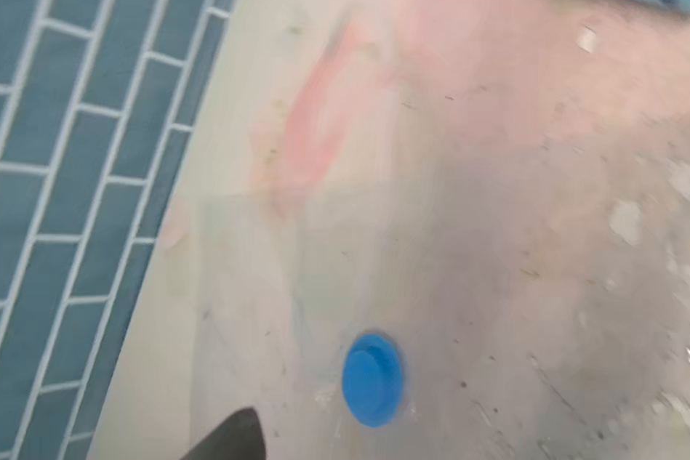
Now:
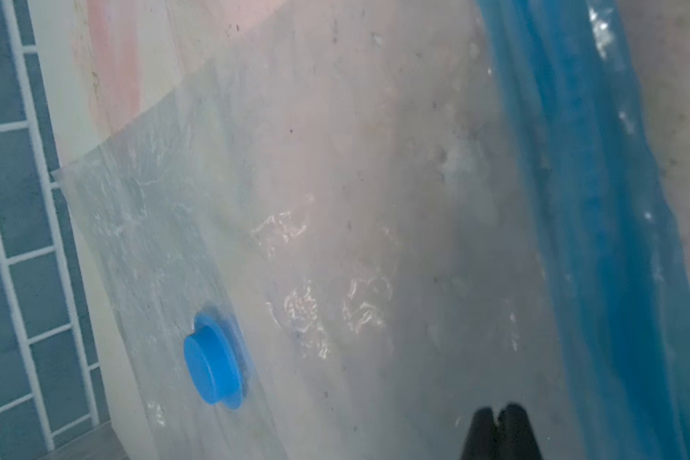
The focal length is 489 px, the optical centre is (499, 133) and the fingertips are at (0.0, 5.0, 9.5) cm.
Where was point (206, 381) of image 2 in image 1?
[359, 394]
